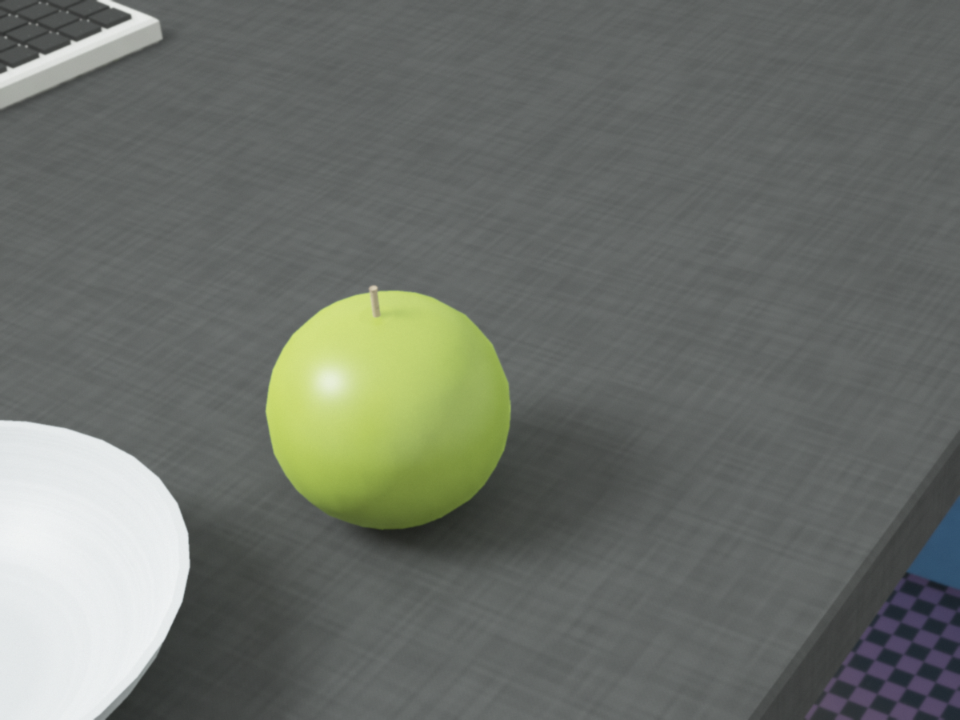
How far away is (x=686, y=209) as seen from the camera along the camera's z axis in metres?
0.76

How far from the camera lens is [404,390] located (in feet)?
1.82

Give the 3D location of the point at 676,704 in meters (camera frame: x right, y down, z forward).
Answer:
(0.057, 0.099, 0.522)

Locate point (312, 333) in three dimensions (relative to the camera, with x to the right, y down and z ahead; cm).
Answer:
(-5.3, -0.8, 57.4)

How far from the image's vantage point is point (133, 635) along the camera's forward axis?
0.54m

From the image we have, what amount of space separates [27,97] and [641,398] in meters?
0.40

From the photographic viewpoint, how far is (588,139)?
81.6 cm

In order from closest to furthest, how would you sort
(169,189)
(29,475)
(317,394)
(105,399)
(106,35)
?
(317,394)
(29,475)
(105,399)
(169,189)
(106,35)

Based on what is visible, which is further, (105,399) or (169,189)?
(169,189)

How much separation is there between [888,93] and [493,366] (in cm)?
33.7

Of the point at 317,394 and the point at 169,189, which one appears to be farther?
the point at 169,189

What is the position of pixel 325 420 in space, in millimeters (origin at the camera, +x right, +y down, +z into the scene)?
(-48, 19, 557)

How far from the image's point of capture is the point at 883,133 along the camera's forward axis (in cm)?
79.9

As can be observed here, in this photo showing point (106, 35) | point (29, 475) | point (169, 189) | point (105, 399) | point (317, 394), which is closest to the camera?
point (317, 394)

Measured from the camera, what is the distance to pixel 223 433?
651mm

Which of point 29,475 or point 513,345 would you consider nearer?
point 29,475

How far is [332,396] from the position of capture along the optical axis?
1.825ft

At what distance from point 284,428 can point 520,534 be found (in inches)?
3.36

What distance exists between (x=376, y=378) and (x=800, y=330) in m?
0.20

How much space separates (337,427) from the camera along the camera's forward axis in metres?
0.56

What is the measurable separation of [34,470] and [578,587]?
7.22 inches

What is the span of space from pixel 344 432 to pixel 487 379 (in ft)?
0.16

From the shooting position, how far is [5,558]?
1.935 ft
